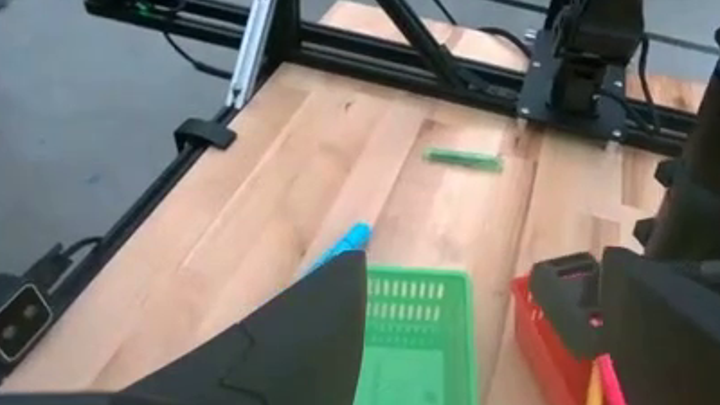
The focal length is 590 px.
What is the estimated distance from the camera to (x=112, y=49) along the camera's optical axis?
7.403ft

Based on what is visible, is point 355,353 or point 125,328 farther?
point 125,328

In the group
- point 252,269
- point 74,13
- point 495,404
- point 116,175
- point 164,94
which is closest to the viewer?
point 495,404

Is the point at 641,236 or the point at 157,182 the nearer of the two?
the point at 641,236

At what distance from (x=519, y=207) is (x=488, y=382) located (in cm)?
19.5

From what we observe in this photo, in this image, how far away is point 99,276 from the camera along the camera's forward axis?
0.514m

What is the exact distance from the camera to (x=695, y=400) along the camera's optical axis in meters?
0.071

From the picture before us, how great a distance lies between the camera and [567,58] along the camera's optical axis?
2.037 ft

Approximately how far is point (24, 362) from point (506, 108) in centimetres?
52.1

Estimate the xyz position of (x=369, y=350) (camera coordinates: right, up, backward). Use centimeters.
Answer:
(1.0, -11.5, -46.6)

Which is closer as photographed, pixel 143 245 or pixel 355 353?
pixel 355 353

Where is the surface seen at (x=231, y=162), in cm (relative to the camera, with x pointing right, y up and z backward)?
(-12.8, 4.1, -61.3)

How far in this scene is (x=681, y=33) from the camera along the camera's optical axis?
2428 millimetres

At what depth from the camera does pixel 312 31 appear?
29.97 inches

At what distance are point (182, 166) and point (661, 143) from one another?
528 millimetres

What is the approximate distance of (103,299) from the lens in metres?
0.497

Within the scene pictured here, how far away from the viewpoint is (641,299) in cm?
8.4

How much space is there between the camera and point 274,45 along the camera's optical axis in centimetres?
72.4

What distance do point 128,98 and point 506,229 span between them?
1.790 m

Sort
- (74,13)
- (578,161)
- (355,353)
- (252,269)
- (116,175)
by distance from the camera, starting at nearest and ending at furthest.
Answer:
(355,353)
(252,269)
(578,161)
(116,175)
(74,13)

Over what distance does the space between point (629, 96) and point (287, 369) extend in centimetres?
73.9

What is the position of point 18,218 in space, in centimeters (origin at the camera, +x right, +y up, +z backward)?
(-90.1, -4.0, -167.2)

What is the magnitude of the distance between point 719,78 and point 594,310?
0.122m
